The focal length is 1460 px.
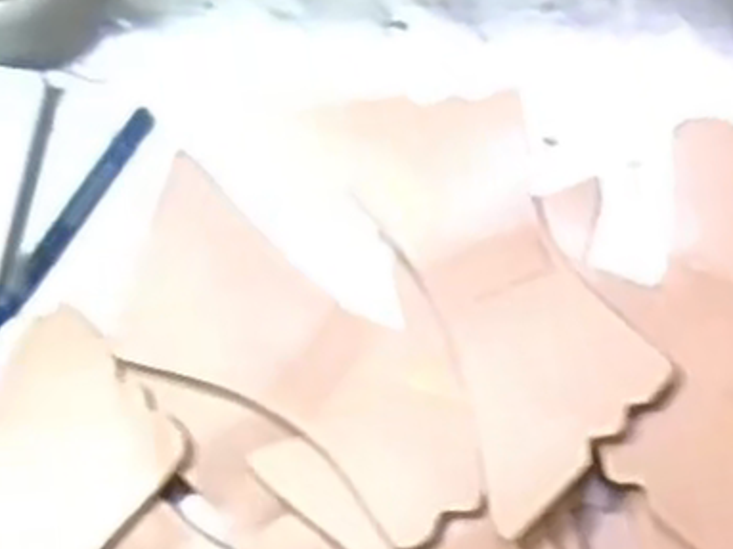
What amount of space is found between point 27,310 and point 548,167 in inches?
9.14

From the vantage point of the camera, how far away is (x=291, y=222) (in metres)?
0.64

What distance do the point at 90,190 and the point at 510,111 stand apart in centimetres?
18.8

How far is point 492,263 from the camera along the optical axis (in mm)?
616

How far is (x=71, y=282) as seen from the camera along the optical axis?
0.64m

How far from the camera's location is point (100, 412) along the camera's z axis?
61.0 centimetres

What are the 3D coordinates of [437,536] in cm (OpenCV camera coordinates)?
(2.7, 10.1, 56.2)

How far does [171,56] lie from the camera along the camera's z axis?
676 millimetres

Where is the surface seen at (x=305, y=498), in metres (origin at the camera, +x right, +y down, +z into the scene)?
(-0.024, 0.089, 0.584)

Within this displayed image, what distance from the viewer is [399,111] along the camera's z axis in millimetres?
651

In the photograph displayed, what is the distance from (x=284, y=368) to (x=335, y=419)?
0.03 meters

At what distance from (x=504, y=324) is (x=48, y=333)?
19.4cm

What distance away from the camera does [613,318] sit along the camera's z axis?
0.59m

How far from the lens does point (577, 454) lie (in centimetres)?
56.1

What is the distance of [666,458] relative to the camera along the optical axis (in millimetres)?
567

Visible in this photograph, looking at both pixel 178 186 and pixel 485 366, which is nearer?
pixel 485 366

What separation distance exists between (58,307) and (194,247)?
6.3 cm

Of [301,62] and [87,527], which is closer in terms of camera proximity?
[87,527]

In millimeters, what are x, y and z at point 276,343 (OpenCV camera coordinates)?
(-37, 29, 612)

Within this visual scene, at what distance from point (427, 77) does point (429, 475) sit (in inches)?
7.36
